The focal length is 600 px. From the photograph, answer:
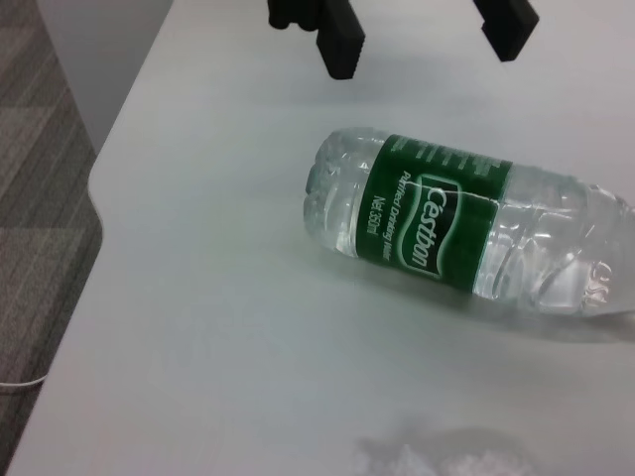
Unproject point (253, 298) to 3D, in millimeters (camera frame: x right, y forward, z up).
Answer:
(-33, 280, -28)

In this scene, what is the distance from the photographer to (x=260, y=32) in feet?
1.522

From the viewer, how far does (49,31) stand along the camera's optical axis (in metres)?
0.716

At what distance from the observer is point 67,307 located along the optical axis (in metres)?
1.123

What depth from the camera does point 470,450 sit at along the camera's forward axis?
0.741 ft

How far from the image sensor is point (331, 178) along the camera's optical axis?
10.51 inches

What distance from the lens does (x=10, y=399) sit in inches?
39.44

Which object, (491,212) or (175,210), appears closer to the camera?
(491,212)

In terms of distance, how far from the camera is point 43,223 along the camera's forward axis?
127.7 centimetres

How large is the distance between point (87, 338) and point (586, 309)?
0.214m

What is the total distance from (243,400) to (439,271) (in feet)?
0.317

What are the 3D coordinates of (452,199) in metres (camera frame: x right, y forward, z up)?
(0.052, 0.243, 0.016)

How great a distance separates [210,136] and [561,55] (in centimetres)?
25.1

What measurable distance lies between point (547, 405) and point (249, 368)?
12.1 centimetres

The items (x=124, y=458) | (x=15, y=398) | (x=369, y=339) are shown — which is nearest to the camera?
(x=124, y=458)

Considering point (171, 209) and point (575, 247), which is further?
point (171, 209)

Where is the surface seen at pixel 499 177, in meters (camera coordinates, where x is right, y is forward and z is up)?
(0.072, 0.246, 0.026)

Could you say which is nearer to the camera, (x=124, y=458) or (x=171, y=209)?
(x=124, y=458)

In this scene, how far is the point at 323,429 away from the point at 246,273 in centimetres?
9.0

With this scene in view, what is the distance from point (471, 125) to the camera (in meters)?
0.371

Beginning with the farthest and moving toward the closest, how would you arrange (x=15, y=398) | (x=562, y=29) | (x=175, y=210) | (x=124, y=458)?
(x=15, y=398) > (x=562, y=29) > (x=175, y=210) > (x=124, y=458)

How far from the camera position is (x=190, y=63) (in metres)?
0.433

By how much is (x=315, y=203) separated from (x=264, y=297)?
1.98 inches
